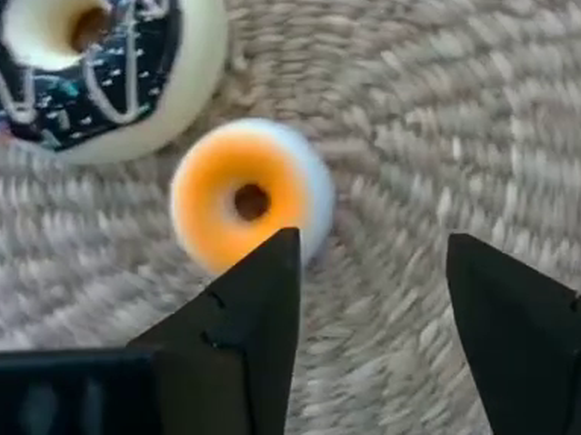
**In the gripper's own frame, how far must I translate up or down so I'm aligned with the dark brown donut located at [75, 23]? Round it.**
5 centimetres up

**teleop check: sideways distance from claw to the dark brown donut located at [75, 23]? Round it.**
9 centimetres left

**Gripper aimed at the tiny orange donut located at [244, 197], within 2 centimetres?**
nope

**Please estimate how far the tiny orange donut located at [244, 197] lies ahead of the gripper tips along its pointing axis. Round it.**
around 4 centimetres

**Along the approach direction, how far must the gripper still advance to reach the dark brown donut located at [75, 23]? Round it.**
around 6 centimetres

